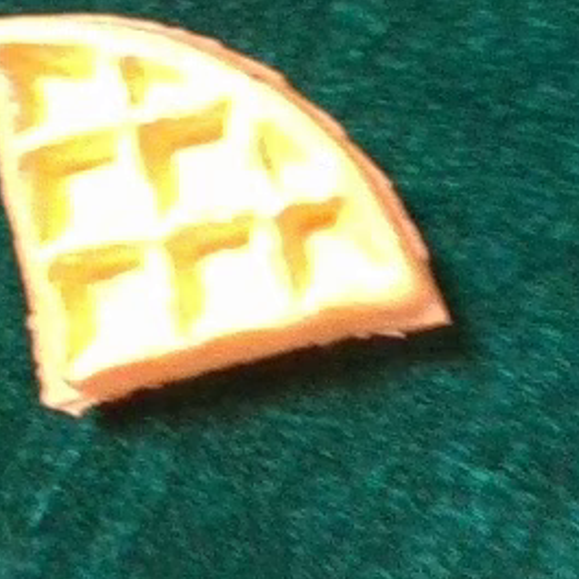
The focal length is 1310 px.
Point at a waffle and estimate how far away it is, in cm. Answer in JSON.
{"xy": [204, 228], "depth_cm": 26.6}
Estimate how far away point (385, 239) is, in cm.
26.7
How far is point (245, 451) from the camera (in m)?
0.30
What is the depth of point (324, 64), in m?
0.30
